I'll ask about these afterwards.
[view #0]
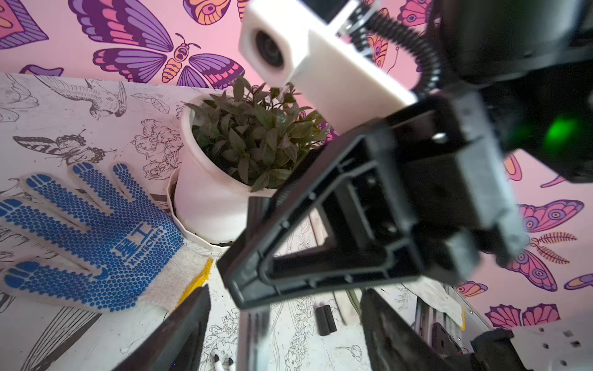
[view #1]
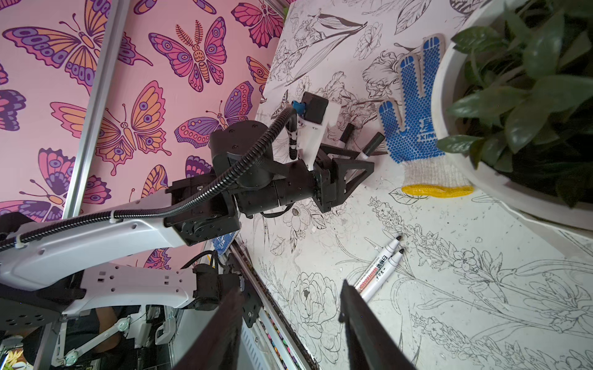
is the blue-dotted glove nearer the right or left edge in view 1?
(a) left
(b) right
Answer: b
